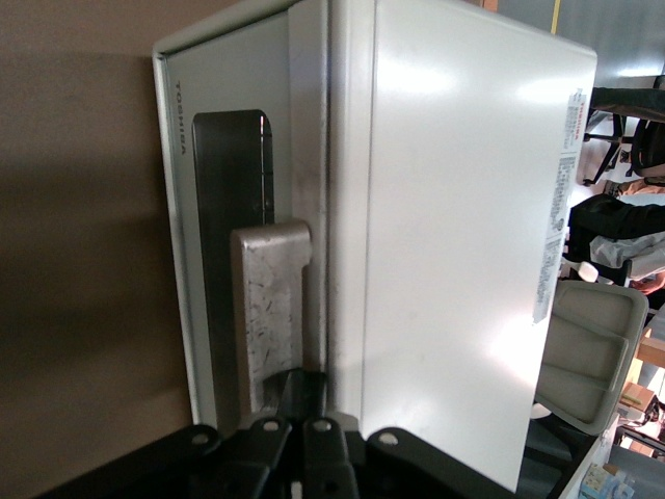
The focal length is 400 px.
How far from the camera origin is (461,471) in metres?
0.088

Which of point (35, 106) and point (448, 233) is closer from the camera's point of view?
point (448, 233)

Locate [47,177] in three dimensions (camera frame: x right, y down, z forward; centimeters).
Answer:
(-18.0, -4.5, 24.6)

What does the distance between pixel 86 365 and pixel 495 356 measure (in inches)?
10.99

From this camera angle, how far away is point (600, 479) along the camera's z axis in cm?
173.9

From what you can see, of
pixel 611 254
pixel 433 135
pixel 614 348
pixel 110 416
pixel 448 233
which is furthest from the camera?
pixel 611 254

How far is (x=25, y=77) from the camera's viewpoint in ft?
0.751

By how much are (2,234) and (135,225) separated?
0.245 ft

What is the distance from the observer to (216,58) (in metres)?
0.187

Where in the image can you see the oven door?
(223, 260)

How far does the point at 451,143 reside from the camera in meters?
0.161

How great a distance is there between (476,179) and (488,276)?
5.7cm

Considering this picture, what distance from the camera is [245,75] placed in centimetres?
16.8

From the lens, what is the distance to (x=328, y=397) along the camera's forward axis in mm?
157

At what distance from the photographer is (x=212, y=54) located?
18.9 cm

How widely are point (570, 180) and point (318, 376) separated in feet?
0.684

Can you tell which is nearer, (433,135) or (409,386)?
(433,135)

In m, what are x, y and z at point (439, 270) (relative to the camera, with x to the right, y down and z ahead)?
(0.045, 0.009, 0.177)
